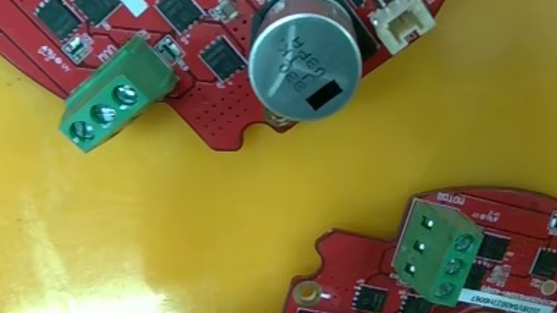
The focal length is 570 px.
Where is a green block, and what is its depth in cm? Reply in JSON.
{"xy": [127, 84], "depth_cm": 8.5}
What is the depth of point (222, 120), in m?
0.10
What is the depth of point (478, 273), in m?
0.12
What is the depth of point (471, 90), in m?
0.11
